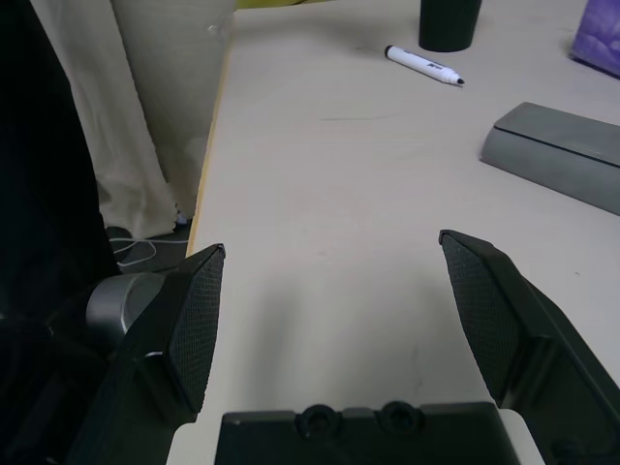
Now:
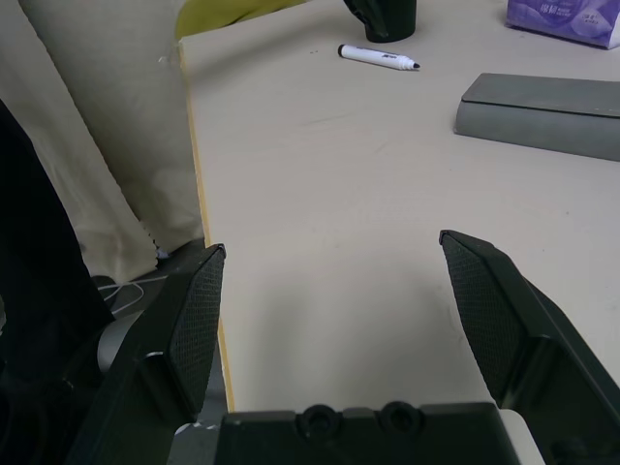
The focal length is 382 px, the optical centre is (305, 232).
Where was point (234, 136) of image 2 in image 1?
[257, 118]
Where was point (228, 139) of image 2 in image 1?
[249, 121]
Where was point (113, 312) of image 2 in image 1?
[122, 265]
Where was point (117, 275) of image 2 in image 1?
[135, 230]
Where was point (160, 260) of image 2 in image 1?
[178, 224]
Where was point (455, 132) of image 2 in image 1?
[481, 159]
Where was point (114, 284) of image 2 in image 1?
[130, 238]
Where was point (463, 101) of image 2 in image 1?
[495, 127]
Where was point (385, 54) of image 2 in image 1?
[431, 63]
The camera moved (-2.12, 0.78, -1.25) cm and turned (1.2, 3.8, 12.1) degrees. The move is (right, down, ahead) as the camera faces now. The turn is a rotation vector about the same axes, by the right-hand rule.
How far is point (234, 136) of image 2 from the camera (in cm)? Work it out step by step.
Match in image 1: (257, 118)
Lens distortion: small
With the camera's turn undone = (257, 118) rotated by (-1.2, -3.8, -12.1) degrees = (209, 141)
Shift in x = 209 − 234 = -25 px
Pixels from centre = 209 − 305 = -96 px
Depth = (focal length × move right − pixels from centre × move ahead) ÷ shift = (382 × (-2.12) − (-96) × (-1.25)) ÷ (-25) = (-809.84 − 120) ÷ (-25) = -929.84 ÷ (-25) = 37.2 cm
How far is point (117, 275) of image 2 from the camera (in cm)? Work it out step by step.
Match in image 1: (135, 230)
Lens distortion: small
With the camera's turn undone = (135, 230) rotated by (-1.2, -3.8, -12.1) degrees = (108, 278)
Shift in x = 108 − 117 = -9 px, too small to triangulate
Depth by eye ≈ 129.4 cm
